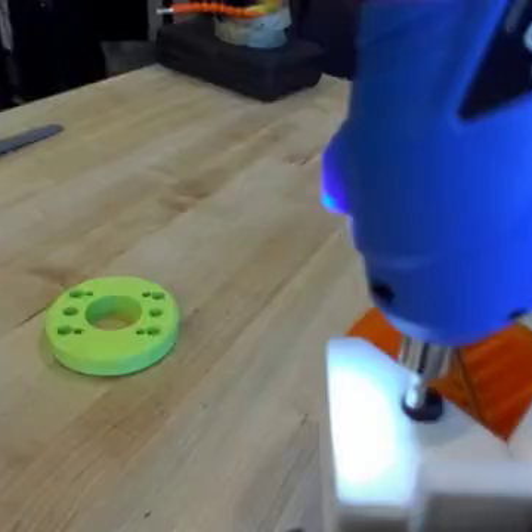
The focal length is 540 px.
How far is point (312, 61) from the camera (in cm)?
89.3
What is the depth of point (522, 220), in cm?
8.3
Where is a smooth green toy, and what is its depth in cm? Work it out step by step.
Pixel: (104, 352)
Edges: (45, 325), (178, 325)
Size in the image = 178 - 45 = 133 px
Real size ≈ 8.8 cm
Depth = focal length * real size / size in the image = 540 * 8.8 / 133 = 35.7 cm
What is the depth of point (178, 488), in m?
0.302
